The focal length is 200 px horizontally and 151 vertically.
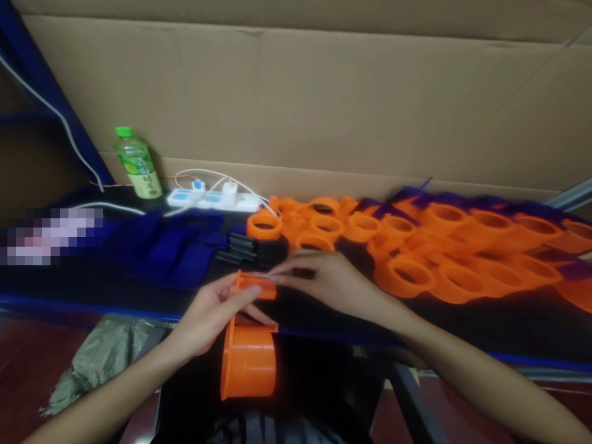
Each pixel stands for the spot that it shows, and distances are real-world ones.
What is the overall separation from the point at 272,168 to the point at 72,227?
0.496 metres

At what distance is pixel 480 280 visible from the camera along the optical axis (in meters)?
0.413

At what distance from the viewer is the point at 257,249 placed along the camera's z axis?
37.9 centimetres

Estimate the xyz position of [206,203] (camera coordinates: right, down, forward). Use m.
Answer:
(-0.217, -0.059, 0.442)

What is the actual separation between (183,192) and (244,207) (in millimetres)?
160

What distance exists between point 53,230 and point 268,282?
45.1 cm

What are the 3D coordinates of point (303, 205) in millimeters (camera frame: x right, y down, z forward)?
(14, -50, 473)

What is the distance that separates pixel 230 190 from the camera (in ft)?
1.396

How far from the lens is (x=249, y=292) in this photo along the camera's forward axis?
22.6 cm

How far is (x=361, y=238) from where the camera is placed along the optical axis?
19.55 inches

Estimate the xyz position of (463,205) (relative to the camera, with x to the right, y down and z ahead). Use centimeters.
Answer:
(36.3, -5.1, 53.3)

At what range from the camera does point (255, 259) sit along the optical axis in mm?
366

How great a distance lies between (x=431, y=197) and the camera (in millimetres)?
544

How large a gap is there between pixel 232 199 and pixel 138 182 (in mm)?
225

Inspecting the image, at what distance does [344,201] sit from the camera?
52.5cm

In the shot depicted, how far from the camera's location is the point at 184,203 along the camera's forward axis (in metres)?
0.423
